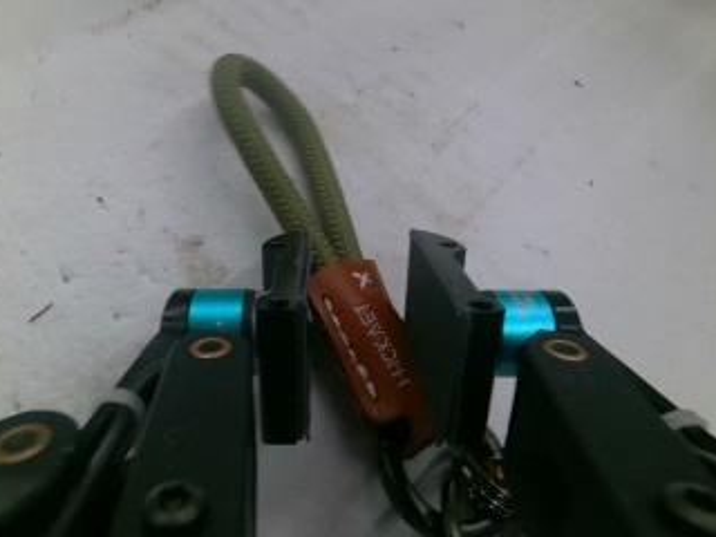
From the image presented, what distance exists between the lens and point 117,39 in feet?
0.46

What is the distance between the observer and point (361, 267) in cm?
9.8

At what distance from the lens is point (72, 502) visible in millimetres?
51

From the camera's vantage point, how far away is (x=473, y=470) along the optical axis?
3.49 inches

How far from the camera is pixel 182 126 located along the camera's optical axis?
0.13 meters

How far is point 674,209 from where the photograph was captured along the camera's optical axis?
0.16 metres

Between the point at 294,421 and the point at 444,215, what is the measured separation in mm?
79

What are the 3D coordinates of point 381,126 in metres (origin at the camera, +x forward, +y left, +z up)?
(0.147, -0.007, 0.043)

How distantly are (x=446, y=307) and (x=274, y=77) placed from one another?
9.4cm

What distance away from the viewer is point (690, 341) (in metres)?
0.14

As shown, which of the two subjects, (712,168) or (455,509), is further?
(712,168)

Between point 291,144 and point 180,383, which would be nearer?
point 180,383

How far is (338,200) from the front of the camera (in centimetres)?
11.7

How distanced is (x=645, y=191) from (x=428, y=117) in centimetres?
7.2

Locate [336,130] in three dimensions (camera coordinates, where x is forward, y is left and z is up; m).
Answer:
(0.142, 0.007, 0.040)

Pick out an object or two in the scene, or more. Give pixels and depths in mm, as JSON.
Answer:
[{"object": "keychain", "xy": [368, 345], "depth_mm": 91}]

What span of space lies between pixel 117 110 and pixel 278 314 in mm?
94

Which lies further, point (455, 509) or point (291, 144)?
point (291, 144)
